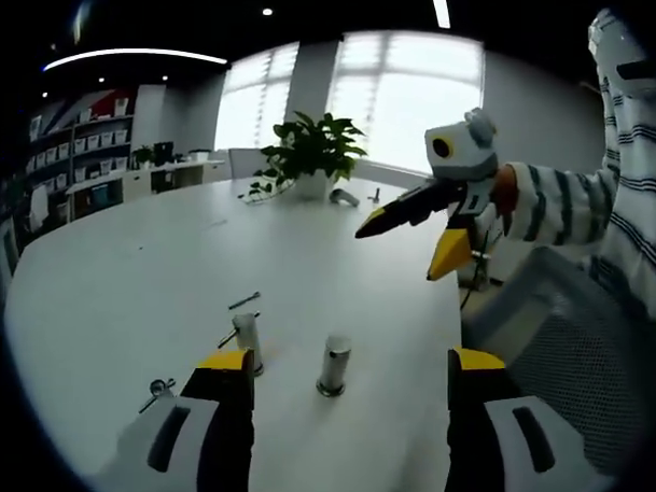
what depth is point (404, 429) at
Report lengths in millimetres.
About 141mm.
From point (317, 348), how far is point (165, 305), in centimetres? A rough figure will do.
Roughly 21cm.
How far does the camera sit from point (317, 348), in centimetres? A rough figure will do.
23cm from the camera.
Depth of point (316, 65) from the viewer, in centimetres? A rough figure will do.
That's 228cm.
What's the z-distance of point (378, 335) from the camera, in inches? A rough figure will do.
Maybe 10in.
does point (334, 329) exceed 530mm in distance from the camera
no
